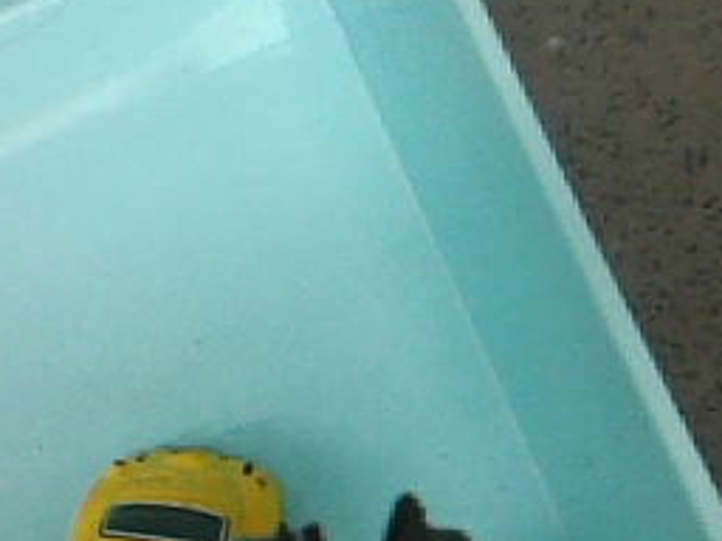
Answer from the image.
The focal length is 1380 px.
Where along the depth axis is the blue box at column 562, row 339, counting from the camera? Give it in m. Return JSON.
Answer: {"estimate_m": 0.265}
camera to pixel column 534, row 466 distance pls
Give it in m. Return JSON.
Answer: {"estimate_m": 0.321}
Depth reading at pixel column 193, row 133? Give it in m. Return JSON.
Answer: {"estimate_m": 0.351}
